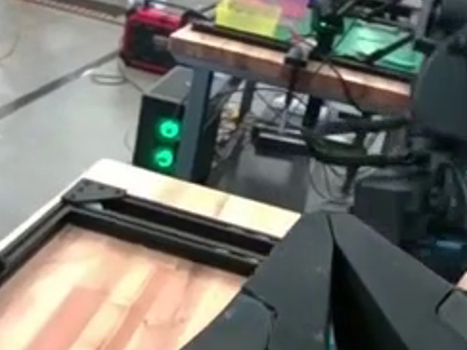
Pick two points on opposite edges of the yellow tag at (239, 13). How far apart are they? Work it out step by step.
True span ≈ 19.6 cm
Edge pixels: (217, 9), (276, 22)
Apparent span = sqrt((276 - 217)^2 + (22 - 9)^2) = 60 px
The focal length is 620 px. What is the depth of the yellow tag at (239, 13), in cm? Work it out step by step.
Depth = focal length * true span / apparent span = 620 * 19.6 / 60 = 202.5 cm
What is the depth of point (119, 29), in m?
5.00
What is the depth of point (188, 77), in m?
2.55
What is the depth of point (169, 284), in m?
0.67
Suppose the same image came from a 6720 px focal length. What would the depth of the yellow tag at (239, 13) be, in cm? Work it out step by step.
Depth = focal length * true span / apparent span = 6720 * 19.6 / 60 = 2195.2 cm
